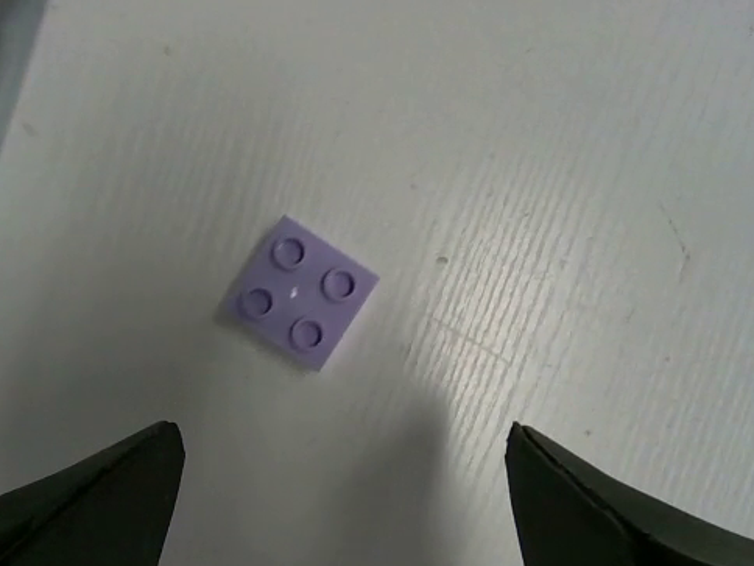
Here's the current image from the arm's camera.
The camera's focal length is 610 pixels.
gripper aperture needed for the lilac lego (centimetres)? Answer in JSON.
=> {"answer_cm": 3.1}
